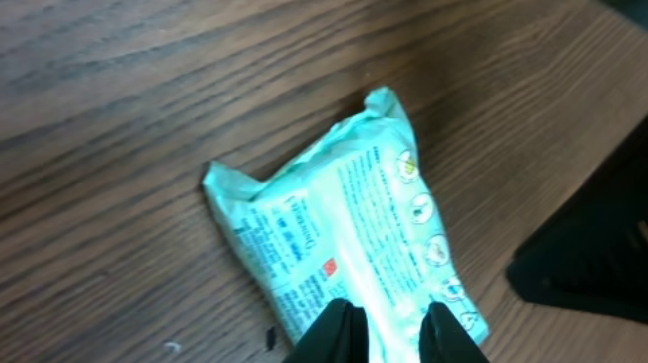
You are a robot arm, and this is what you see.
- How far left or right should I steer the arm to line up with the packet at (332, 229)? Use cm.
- I'd say 2 centimetres to the left.
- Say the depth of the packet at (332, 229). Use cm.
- 15 centimetres or so.
